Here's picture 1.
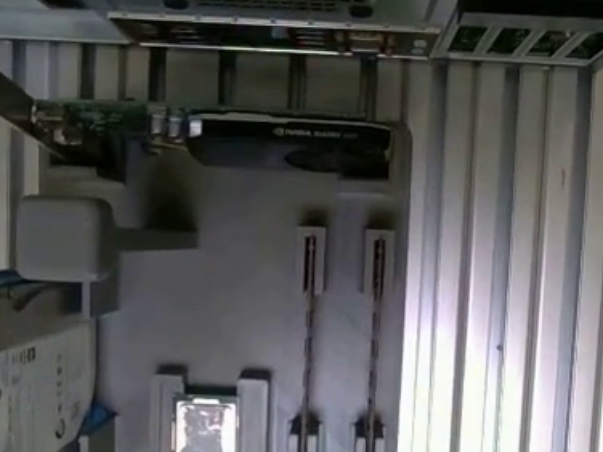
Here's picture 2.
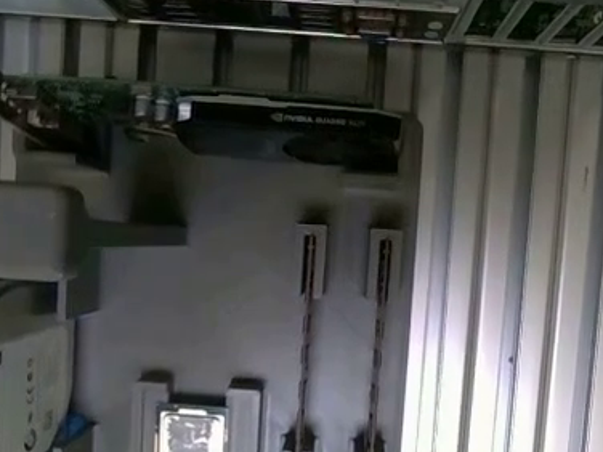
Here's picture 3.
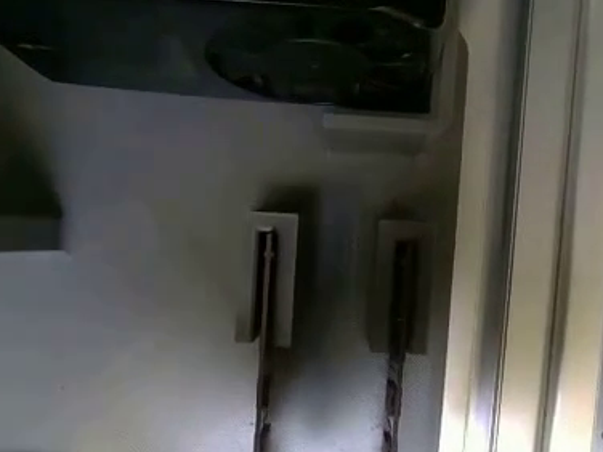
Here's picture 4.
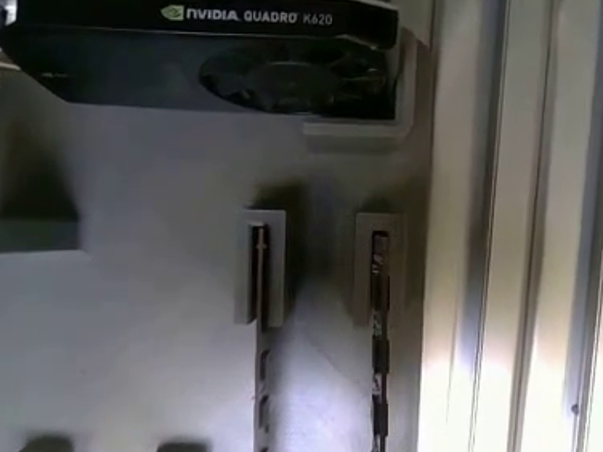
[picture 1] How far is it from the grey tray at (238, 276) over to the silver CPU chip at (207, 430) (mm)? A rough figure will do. About 86 millimetres
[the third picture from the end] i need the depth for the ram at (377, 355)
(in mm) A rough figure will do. About 316 millimetres
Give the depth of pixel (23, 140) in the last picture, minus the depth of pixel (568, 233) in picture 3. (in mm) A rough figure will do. 29 millimetres
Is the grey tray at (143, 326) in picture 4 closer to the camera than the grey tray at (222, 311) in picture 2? Yes
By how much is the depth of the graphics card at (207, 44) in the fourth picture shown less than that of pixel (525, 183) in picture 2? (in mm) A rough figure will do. 177 millimetres
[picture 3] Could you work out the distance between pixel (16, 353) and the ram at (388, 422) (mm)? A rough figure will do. About 113 millimetres
